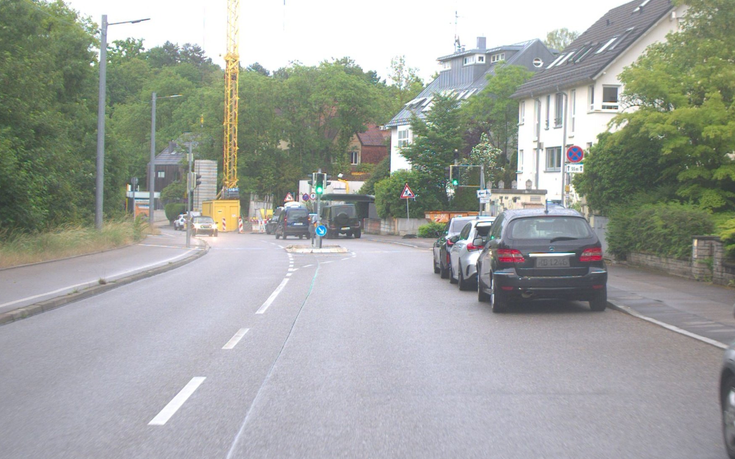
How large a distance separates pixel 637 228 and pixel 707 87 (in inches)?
153

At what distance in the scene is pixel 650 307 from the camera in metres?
22.1

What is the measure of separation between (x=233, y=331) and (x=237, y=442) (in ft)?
30.9

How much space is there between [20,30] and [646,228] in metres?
31.6

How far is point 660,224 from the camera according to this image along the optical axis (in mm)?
33776

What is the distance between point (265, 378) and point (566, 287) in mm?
9012

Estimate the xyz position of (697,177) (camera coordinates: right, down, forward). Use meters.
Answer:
(7.95, -1.25, 34.68)

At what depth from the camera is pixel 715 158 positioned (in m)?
35.3

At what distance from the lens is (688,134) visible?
3435cm

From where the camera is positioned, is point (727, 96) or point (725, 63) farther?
point (725, 63)

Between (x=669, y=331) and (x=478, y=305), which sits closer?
(x=669, y=331)

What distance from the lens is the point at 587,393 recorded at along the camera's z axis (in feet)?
41.0

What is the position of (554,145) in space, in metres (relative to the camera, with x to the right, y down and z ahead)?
(10.18, -4.55, 78.62)

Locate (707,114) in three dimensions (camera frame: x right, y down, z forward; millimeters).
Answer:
(8031, -2693, 34009)

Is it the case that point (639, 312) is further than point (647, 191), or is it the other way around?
point (647, 191)

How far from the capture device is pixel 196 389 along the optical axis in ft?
42.3

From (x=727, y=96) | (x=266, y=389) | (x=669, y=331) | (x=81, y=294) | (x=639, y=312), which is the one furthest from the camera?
(x=727, y=96)

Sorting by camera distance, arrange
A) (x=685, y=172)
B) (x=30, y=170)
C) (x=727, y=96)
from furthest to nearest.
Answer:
(x=30, y=170), (x=685, y=172), (x=727, y=96)

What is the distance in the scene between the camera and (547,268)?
2162cm

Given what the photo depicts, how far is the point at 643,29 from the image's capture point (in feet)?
234

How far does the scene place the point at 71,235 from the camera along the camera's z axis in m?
43.7

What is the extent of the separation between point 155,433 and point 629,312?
13.2m

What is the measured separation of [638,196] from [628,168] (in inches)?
31.7
